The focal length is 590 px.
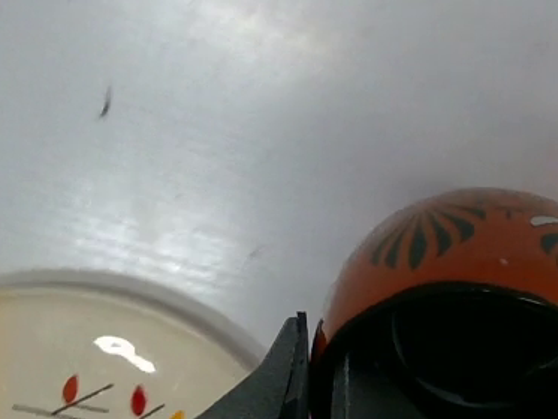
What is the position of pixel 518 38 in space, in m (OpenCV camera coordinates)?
(0.092, -0.066, 0.222)

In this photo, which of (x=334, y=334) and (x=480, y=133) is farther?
(x=480, y=133)

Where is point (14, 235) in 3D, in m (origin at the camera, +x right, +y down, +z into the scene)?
(-0.104, 0.011, 0.245)

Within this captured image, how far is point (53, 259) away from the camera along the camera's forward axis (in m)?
0.246

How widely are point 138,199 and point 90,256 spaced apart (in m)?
0.031

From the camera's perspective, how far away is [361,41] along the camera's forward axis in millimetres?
225

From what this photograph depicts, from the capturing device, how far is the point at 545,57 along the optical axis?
0.222 m

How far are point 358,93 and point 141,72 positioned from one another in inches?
3.22

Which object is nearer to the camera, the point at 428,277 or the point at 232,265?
the point at 428,277

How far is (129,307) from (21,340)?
0.148 ft

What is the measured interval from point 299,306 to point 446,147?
0.290ft

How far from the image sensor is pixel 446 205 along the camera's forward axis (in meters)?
0.127

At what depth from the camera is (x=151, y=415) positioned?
0.248 metres

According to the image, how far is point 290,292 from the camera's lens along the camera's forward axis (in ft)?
0.800

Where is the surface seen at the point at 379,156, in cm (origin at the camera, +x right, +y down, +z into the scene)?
(4.0, -2.1, 23.2)

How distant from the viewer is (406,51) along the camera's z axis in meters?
0.225

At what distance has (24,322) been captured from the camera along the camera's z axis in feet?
0.794

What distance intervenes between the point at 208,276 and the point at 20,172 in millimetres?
82

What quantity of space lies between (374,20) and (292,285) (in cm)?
10.9

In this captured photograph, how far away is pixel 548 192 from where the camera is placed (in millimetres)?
231
